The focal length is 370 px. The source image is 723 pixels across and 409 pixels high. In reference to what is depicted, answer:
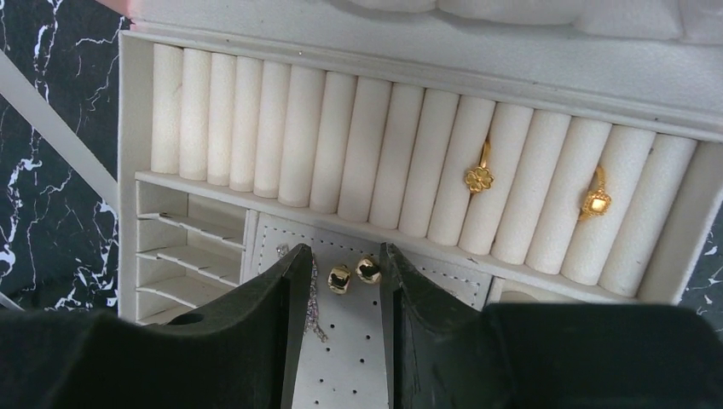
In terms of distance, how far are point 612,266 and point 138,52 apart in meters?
0.21

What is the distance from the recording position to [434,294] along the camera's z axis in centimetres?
9.1

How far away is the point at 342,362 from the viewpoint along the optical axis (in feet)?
0.54

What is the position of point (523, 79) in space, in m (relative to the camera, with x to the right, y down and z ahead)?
(0.052, -0.042, 0.120)

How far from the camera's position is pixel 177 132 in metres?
0.17

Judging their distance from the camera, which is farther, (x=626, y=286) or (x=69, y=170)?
(x=69, y=170)

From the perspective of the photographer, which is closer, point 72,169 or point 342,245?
point 342,245

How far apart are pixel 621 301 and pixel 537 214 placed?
4.2cm

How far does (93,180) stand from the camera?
28.5 centimetres

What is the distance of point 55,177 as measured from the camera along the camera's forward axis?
0.968 feet

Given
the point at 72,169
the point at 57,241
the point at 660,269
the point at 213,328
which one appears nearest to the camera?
the point at 213,328

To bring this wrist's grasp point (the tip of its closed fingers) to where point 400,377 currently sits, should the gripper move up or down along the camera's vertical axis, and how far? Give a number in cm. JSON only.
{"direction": "down", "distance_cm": 2.4}

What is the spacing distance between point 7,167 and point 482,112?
0.38m

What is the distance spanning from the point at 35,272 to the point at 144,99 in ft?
0.90

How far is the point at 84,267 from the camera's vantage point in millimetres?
309

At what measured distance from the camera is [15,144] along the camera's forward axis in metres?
0.30

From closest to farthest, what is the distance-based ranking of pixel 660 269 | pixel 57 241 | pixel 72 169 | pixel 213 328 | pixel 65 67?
pixel 213 328, pixel 660 269, pixel 65 67, pixel 72 169, pixel 57 241

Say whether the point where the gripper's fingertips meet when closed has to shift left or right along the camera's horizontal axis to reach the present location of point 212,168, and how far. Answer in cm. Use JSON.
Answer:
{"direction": "left", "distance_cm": 6.2}

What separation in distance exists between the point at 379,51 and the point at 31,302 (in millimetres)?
402

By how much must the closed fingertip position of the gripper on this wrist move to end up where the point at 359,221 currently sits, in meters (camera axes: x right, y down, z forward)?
(0.007, -0.012, 0.009)

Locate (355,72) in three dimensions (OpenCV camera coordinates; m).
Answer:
(-0.002, -0.053, 0.144)

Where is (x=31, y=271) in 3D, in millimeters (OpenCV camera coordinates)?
(-298, 57, 329)

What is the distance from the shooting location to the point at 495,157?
13.9cm

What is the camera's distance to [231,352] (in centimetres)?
6.1

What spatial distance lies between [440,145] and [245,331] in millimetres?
103

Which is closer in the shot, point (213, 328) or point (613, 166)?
point (213, 328)

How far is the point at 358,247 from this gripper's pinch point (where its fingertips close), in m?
0.009
